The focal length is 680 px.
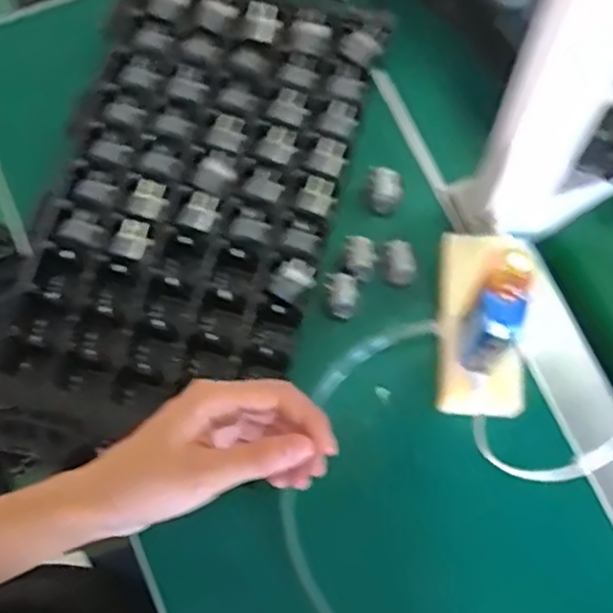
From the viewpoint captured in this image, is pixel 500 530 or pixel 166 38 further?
pixel 166 38

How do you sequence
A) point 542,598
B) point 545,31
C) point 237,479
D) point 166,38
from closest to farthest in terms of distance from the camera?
point 237,479, point 545,31, point 542,598, point 166,38

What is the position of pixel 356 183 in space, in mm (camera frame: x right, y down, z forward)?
(37, -84, 516)

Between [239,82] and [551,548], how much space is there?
0.40 meters

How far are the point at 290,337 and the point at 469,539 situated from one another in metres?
0.18

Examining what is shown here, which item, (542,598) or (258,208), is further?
(258,208)

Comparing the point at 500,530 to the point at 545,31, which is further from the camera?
the point at 500,530

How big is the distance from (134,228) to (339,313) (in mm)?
154

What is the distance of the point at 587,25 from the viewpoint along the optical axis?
1.171 feet

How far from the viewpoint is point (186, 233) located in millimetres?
497

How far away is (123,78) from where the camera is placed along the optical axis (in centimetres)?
54.3

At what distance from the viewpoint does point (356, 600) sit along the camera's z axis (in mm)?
421

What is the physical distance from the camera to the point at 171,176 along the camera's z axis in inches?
20.24

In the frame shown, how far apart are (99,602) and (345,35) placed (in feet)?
1.50

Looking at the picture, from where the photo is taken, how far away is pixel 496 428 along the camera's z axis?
1.455ft

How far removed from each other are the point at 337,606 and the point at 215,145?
33.4 centimetres

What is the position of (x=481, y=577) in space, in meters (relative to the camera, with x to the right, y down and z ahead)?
(0.116, 0.178, 0.419)

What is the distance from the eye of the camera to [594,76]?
39.6 cm

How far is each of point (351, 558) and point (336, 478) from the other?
55 mm

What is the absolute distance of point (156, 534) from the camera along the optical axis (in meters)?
0.44

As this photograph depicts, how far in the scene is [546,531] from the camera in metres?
0.42

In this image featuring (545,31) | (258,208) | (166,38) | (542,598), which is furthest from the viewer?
(166,38)

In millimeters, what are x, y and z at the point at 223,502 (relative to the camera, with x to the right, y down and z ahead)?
(-55, 132, 444)
